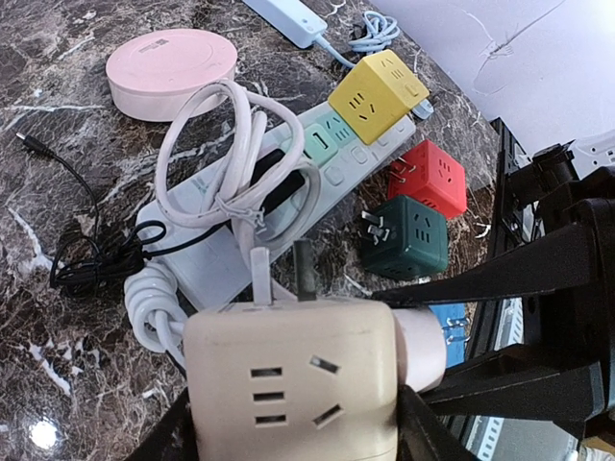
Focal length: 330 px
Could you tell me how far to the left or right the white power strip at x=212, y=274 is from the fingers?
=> 5.4 cm left
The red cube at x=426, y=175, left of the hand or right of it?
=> right
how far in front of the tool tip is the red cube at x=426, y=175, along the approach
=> approximately 21.7 cm
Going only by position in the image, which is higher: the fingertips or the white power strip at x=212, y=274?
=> the white power strip at x=212, y=274
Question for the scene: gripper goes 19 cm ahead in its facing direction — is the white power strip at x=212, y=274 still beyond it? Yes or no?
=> no
